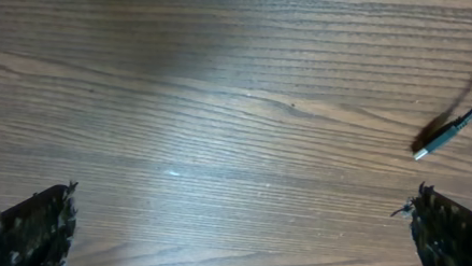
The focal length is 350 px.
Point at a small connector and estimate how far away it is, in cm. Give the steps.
Location: (451, 129)
Edges: (414, 155), (459, 123)
Apparent size = sqrt((459 - 414)^2 + (155 - 123)^2) = 55 px
Actual size: about 4.5 cm
Distance = focal length * actual size / apparent size = 350 * 4.5 / 55 = 28.6 cm
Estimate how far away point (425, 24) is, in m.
0.251
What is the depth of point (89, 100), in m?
0.248
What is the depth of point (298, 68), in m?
0.255
